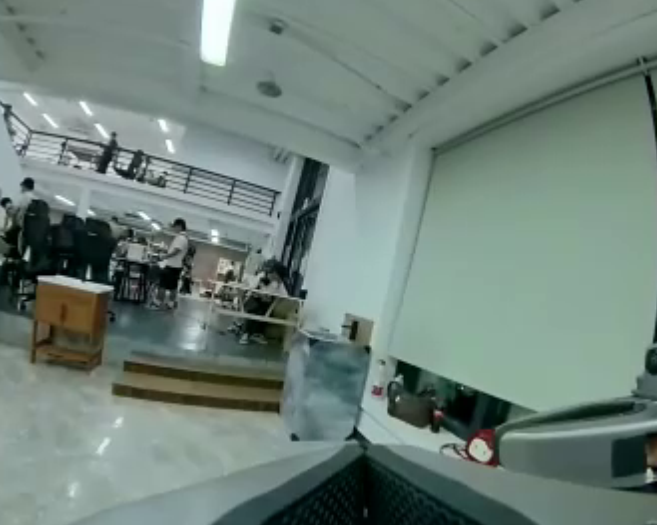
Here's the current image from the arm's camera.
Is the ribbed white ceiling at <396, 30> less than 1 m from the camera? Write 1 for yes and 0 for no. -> 0
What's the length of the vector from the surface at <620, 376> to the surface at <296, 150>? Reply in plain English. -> The real-world distance between the surface at <620, 376> and the surface at <296, 150> is approximately 3.29 m.
